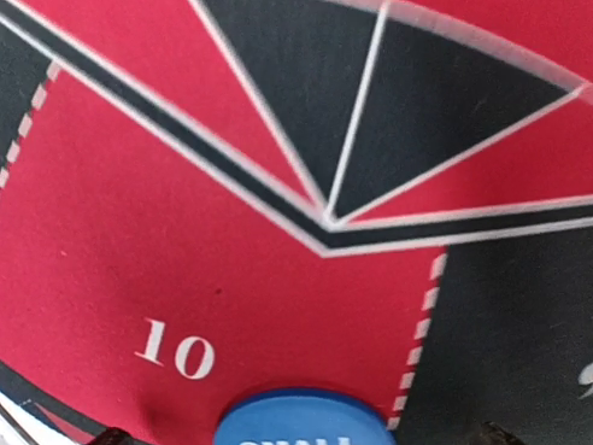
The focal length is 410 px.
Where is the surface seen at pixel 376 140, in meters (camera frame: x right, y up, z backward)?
(0.015, 0.015, -0.073)

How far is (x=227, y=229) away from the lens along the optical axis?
80mm

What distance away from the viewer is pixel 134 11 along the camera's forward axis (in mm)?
67

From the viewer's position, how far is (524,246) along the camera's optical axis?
0.077m

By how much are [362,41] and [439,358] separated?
70 mm

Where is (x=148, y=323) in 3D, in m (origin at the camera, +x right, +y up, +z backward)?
(-0.034, -0.023, -0.089)

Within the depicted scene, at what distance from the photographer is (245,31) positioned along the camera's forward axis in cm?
6.7

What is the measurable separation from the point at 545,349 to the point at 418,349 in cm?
3.4

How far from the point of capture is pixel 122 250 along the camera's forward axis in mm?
83

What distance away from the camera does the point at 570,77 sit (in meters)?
0.065

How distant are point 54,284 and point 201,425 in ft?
0.175

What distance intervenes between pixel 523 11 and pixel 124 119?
7.9 centimetres

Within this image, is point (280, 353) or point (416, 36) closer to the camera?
point (416, 36)

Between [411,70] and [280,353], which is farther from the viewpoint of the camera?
[280,353]

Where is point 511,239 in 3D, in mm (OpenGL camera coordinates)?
(44, -3, -77)

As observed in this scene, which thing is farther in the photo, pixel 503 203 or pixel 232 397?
pixel 232 397

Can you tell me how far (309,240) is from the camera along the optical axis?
0.080 metres

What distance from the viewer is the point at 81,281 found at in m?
0.087

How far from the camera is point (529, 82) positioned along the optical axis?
66mm

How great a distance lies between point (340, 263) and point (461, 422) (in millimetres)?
59

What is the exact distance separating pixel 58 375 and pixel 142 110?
0.261 feet
